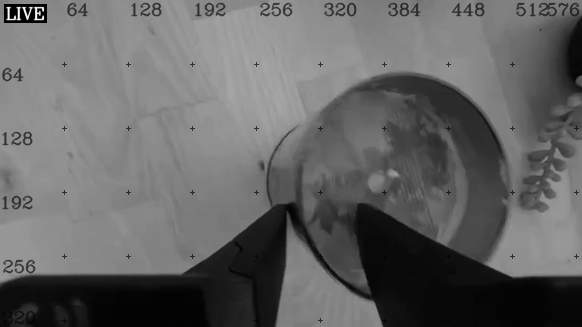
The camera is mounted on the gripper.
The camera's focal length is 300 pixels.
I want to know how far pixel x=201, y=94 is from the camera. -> 167mm
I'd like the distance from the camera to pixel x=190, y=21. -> 167mm
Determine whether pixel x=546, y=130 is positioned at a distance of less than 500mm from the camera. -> yes
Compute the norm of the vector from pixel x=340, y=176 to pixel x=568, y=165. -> 209mm
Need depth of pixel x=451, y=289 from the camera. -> 52mm
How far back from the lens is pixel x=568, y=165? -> 207mm
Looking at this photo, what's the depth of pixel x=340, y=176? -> 100mm
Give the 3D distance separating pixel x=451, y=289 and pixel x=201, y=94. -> 154mm
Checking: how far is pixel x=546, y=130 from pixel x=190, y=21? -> 240mm
